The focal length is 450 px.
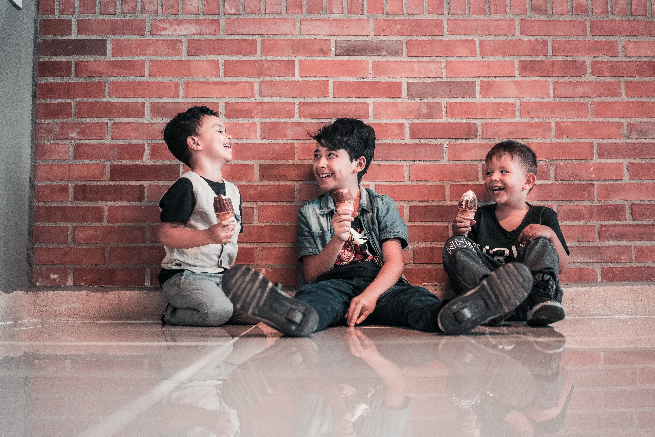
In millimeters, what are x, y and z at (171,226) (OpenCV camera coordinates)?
(-642, 34, 1849)

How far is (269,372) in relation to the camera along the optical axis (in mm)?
919

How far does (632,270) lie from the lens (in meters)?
2.23

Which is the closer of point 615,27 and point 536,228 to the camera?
point 536,228

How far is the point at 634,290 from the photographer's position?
2201 millimetres

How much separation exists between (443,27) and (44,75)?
2.01 metres

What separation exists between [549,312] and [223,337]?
1170mm

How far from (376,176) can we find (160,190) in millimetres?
1067

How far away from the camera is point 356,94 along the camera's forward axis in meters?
2.26

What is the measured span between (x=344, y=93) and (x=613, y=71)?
1.39m

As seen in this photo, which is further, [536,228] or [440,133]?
[440,133]

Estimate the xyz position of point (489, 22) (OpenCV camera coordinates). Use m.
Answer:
(0.83, -1.00, 2.30)

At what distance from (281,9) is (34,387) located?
2.02 m

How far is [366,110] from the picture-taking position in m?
2.27

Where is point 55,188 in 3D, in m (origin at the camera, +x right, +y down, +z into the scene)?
(-1.33, -0.15, 2.20)

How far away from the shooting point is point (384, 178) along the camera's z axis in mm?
2256

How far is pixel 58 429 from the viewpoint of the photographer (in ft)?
1.96

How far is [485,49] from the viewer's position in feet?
7.53

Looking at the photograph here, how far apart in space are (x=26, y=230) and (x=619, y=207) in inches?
115

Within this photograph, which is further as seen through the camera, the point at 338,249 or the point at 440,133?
the point at 440,133

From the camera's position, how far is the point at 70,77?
87.7 inches
